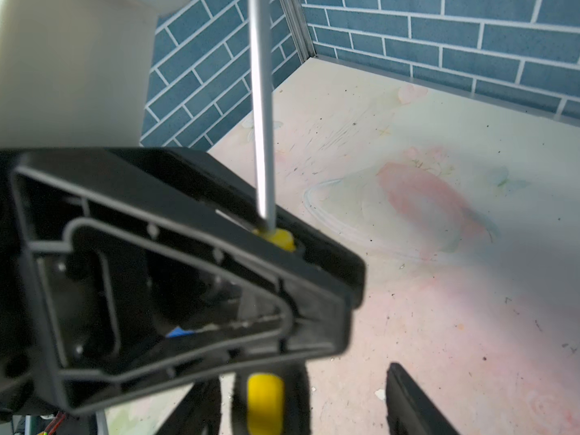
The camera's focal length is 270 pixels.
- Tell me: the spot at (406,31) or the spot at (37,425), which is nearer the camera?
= spot at (37,425)
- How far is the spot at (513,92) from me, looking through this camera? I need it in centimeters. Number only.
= 42
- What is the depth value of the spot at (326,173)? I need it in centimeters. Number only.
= 48
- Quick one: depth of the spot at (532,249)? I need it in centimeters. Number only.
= 30
